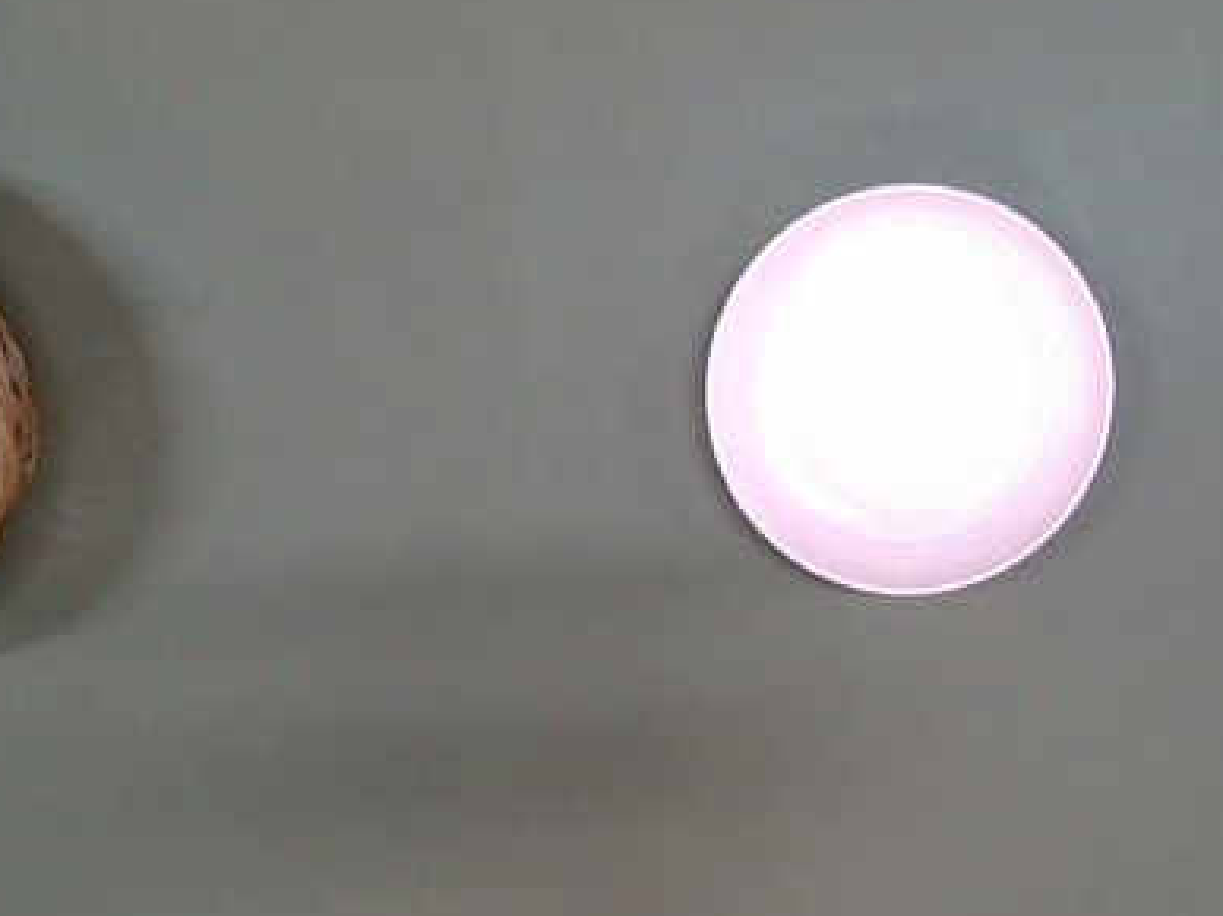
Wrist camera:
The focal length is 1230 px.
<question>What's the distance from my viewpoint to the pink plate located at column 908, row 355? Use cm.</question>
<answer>around 60.6 cm</answer>
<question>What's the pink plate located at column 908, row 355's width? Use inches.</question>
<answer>around 7.7 in</answer>
